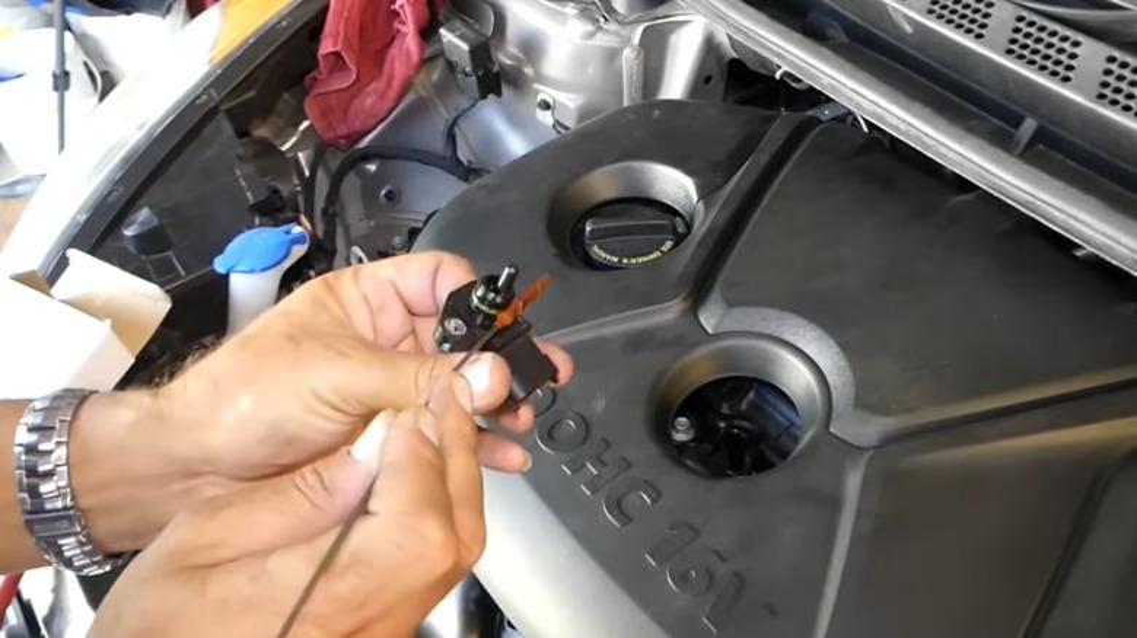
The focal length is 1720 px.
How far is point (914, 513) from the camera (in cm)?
70.2
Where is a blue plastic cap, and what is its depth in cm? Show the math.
Location: (260, 249)
Opposite edges: (213, 267), (305, 232)
Span in pixels = sqrt((305 - 213)^2 + (267 - 232)^2) = 98 px
True span ≈ 5.2 cm
Depth = focal length * true span / span in pixels = 1720 * 5.2 / 98 = 91.3 cm
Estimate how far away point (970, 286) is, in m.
0.77
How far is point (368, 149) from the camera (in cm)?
100.2
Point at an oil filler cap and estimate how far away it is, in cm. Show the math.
Location: (630, 233)
Opposite edges: (577, 241), (688, 225)
Span in pixels = sqrt((688 - 577)^2 + (241 - 225)^2) = 112 px
True span ≈ 5.4 cm
Depth = focal length * true span / span in pixels = 1720 * 5.4 / 112 = 82.9 cm
